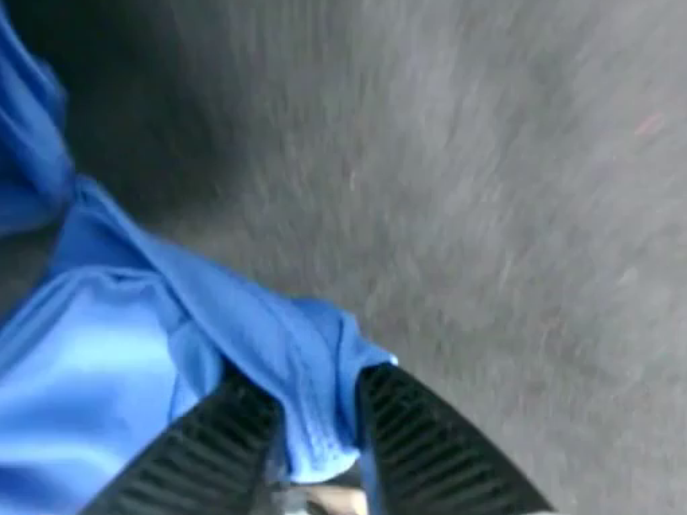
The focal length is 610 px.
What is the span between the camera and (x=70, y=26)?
0.472 ft

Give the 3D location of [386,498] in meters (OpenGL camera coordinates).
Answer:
(0.006, -0.035, -0.088)

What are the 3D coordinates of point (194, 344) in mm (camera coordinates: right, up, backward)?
(-30, -18, -123)

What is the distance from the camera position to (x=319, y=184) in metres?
0.167

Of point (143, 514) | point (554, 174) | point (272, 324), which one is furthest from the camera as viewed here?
point (554, 174)

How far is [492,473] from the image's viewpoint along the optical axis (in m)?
0.091

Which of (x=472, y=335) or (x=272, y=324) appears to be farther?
(x=472, y=335)

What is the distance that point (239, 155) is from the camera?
0.535ft

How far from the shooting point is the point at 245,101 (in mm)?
153

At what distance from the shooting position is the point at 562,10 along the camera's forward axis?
0.134 m

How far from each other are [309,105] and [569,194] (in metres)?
0.073

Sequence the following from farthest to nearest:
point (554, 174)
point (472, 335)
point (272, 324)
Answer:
point (472, 335)
point (554, 174)
point (272, 324)

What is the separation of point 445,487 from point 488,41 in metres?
0.098

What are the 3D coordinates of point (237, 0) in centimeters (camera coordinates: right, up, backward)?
(-2.4, 5.8, -13.8)

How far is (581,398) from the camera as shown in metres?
0.214

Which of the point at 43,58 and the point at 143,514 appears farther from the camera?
the point at 43,58

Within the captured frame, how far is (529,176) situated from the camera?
161 mm

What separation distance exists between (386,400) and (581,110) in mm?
87

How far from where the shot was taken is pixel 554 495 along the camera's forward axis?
0.252m

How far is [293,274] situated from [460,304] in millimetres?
53

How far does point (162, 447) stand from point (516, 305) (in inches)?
4.94

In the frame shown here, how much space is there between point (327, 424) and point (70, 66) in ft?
0.347
